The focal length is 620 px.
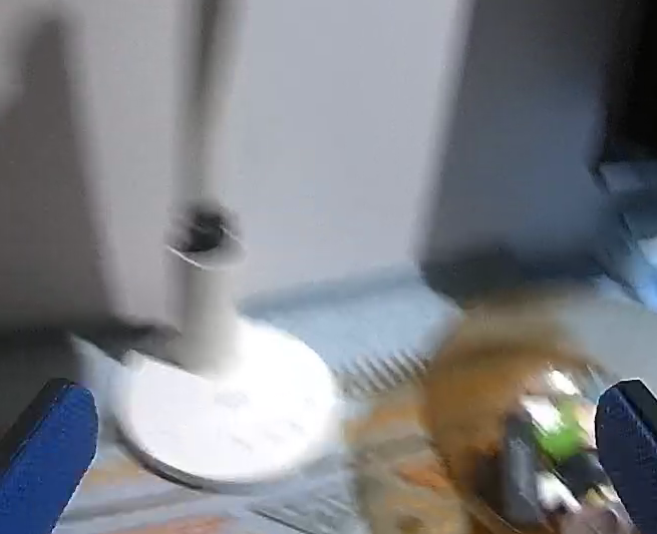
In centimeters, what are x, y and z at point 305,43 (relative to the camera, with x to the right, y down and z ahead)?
(-1.7, -15.7, 41.6)

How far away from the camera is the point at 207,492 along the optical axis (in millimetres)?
375

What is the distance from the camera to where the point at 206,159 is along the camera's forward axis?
1.187ft

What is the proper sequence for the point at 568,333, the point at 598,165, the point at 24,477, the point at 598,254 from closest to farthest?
the point at 24,477, the point at 598,165, the point at 568,333, the point at 598,254

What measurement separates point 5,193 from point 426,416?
32.0cm

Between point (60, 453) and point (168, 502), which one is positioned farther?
point (168, 502)

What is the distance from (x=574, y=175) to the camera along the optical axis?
58.6cm

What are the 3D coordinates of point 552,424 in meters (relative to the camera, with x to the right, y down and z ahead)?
(0.146, 0.106, 0.381)

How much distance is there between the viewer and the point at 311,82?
0.435m

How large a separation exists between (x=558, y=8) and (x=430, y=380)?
1.098 ft

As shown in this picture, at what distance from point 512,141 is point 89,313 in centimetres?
39.4

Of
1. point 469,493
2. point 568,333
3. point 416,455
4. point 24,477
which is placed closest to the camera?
point 24,477

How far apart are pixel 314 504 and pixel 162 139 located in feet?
0.876

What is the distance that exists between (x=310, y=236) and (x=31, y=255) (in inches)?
8.83

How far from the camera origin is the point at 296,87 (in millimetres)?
433

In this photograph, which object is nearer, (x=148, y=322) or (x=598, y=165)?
(x=598, y=165)

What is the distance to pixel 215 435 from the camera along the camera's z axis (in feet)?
1.301

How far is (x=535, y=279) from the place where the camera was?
0.612 meters

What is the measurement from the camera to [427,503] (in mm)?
380

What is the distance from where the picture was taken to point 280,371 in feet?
1.486

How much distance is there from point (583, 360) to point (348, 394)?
0.205m

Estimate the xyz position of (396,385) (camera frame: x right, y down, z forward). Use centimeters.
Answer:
(5.3, 9.3, 47.4)

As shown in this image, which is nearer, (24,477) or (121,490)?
(24,477)
